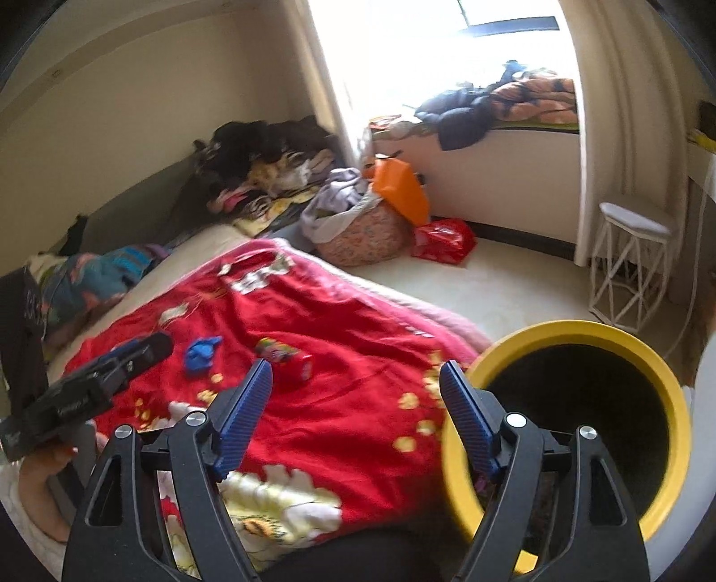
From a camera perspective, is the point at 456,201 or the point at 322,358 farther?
the point at 456,201

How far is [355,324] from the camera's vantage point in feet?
1.227

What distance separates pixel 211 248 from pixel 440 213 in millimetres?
1321

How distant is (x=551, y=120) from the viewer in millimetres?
781

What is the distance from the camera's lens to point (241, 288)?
551 millimetres

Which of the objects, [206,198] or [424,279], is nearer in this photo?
[424,279]

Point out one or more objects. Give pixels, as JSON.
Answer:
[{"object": "round yellow-rimmed black waste bin", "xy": [671, 403]}]

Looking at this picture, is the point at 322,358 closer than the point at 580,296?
Yes

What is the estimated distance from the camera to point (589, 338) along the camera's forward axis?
8.73 inches

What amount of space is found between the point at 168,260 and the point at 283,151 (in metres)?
0.994

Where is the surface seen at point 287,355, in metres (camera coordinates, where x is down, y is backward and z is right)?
(0.074, -0.320, -0.084)

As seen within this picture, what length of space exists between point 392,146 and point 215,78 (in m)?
1.836

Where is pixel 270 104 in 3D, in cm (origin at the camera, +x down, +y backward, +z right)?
(-180.9, -208.9, -82.8)

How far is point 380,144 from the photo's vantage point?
1.675m

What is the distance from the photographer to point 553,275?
1.051 metres

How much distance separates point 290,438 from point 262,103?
109.56 inches

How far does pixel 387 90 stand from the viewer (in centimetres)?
177.0

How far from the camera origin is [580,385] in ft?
0.778
